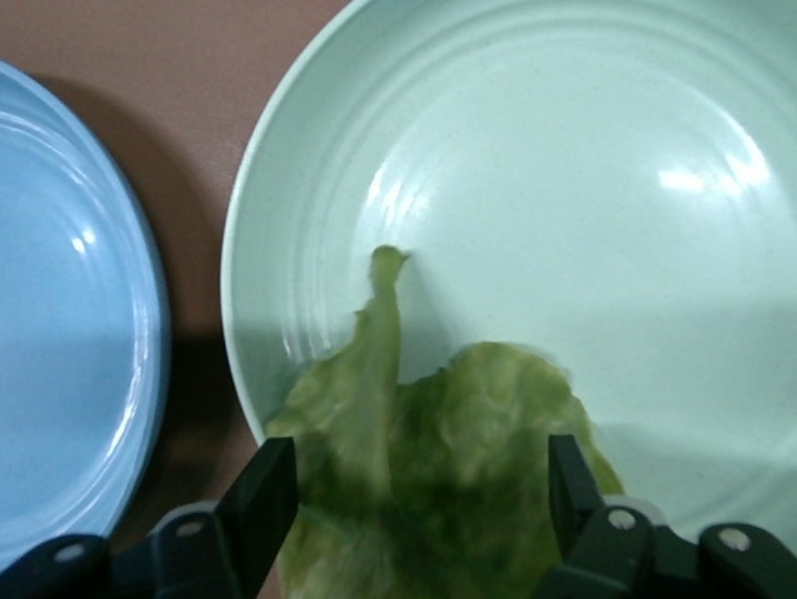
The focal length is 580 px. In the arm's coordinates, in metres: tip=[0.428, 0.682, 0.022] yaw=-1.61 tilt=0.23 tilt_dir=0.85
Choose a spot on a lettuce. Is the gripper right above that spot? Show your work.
Lettuce: pixel (424, 473)
Where the gripper would land: (422, 454)
Gap right in the picture ~ 0.003 m
Gap up in the picture ~ -0.002 m
Picture right, in the arm's axes = (cos(yaw), sin(yaw)) = (cos(-1.61), sin(-1.61)) = (-0.039, -0.999)
Picture up, in the arm's axes = (-sin(yaw), cos(yaw)) = (0.999, -0.039)
Move = gap right * picture right + gap up * picture up = 0.003 * (-0.039, -0.999) + (-0.002) * (0.999, -0.039) = (-0.002, -0.003) m
New position = tip + move = (0.428, 0.682) + (-0.002, -0.003) = (0.426, 0.679) m
Distance to move = sqrt((-0.002)**2 + (-0.003)**2) = 0.004 m
Lined up (within 0.02 m)? 0.004 < 0.02, so yes
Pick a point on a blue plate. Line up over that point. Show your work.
Blue plate: pixel (76, 331)
Where the gripper would land: (422, 454)
Gap right in the picture ~ -0.136 m
Gap up in the picture ~ 0.031 m
Picture right, in the arm's axes = (cos(yaw), sin(yaw)) = (cos(-1.61), sin(-1.61)) = (-0.039, -0.999)
Picture up, in the arm's axes = (-sin(yaw), cos(yaw)) = (0.999, -0.039)
Move = gap right * picture right + gap up * picture up = -0.136 * (-0.039, -0.999) + 0.031 * (0.999, -0.039) = (0.036, 0.135) m
New position = tip + move = (0.428, 0.682) + (0.036, 0.135) = (0.464, 0.817) m
Distance to move = sqrt(0.036**2 + 0.135**2) = 0.140 m
Lined up already (within 0.02 m)? 0.140 >= 0.02, so no
